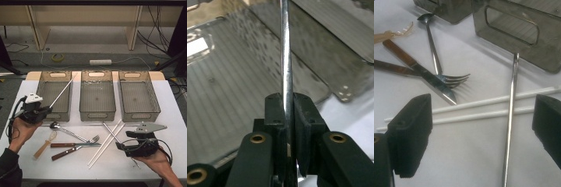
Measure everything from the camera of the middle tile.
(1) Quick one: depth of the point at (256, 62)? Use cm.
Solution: about 27.6 centimetres
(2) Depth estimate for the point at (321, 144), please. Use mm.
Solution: about 71 millimetres
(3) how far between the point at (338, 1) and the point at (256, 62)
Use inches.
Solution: about 8.4 inches
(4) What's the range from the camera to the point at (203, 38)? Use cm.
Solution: about 30.1 centimetres
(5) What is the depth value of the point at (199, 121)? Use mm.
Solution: about 221 millimetres
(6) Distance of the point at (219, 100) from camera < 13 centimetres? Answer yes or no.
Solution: no
